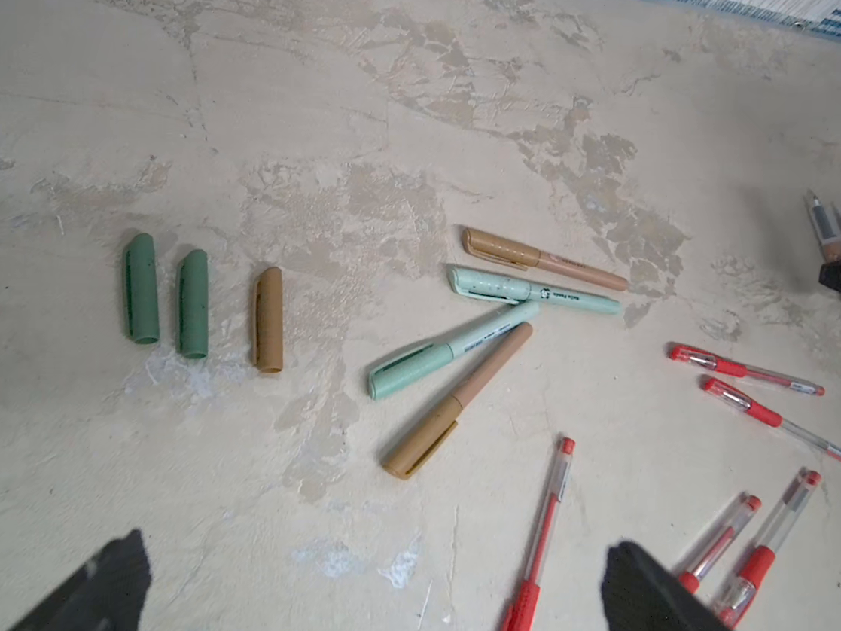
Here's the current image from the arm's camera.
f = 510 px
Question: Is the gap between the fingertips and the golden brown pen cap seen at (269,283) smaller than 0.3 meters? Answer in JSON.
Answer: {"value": true}

